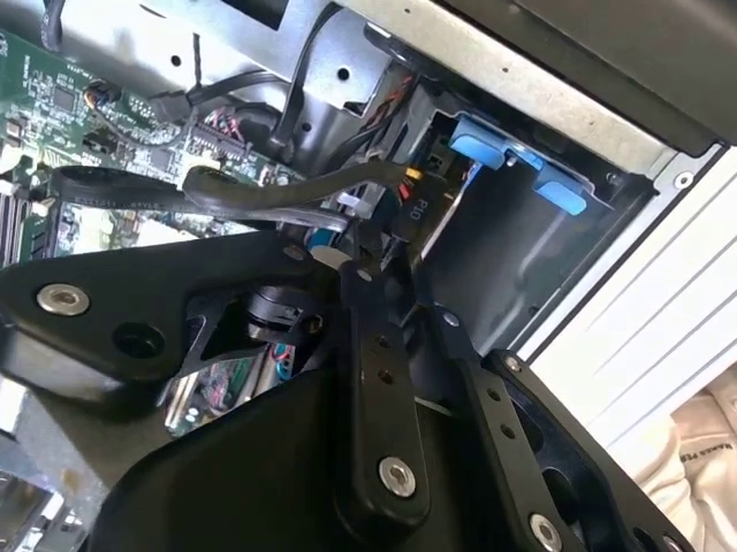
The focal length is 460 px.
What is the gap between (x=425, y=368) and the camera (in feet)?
0.359

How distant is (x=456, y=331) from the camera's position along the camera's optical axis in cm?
11.6

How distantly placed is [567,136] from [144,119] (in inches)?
9.39

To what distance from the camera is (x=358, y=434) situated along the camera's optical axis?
6.8 cm

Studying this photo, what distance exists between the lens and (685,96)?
0.372ft

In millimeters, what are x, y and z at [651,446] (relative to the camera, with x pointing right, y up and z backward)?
(296, -180, -470)

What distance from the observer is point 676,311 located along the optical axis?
355 mm

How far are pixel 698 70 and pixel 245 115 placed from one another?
0.211 metres

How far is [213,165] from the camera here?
278mm

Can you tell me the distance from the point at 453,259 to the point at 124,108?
0.679 ft

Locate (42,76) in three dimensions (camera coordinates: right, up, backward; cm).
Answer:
(-18.2, 11.1, -25.3)

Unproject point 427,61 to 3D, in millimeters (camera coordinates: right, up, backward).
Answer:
(18, 64, -136)

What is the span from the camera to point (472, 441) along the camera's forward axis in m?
0.080

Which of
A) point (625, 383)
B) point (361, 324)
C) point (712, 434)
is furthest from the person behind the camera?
point (712, 434)

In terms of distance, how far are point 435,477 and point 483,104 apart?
0.356ft

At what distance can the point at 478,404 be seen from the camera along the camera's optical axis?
86mm

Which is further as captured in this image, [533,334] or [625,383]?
[625,383]

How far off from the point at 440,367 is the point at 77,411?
0.070 meters

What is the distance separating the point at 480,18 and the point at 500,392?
86mm

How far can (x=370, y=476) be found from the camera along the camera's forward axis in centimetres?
6.2

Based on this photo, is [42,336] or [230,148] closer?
[42,336]

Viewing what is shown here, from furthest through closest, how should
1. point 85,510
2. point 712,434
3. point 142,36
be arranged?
point 712,434, point 142,36, point 85,510

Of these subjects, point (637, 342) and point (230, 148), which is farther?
point (637, 342)
